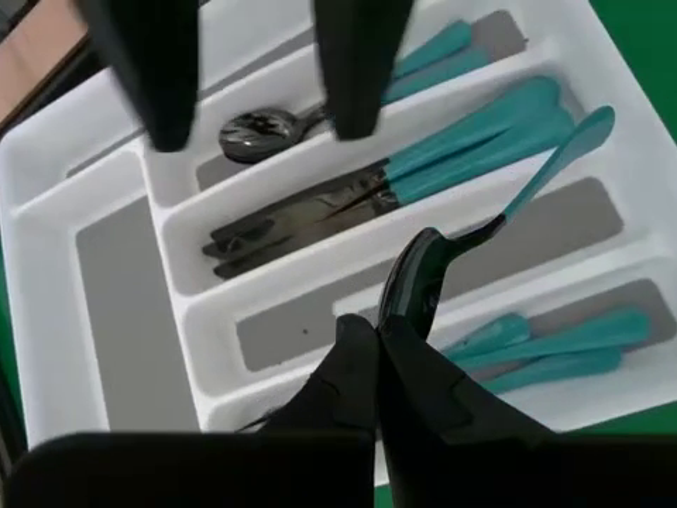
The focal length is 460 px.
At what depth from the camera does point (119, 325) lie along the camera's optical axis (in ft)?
1.08

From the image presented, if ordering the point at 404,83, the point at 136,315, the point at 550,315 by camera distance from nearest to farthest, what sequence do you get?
the point at 550,315, the point at 404,83, the point at 136,315

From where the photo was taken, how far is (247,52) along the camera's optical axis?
325 mm

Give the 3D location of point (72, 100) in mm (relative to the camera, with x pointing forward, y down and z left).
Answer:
(330, -111, 193)

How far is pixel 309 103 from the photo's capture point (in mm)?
307

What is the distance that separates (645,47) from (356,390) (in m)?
0.27

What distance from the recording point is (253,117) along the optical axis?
0.978 ft

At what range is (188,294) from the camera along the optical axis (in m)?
0.27

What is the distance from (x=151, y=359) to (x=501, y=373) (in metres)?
0.23

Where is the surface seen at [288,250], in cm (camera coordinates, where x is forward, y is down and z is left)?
(28.8, -0.2, 3.1)

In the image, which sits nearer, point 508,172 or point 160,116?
point 160,116

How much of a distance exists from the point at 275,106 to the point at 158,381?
0.20 metres

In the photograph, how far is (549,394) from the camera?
22.4 cm

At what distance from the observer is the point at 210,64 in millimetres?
324

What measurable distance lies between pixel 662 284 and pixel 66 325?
1.223 ft

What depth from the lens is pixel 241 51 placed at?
0.32 metres

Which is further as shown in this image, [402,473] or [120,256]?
[120,256]

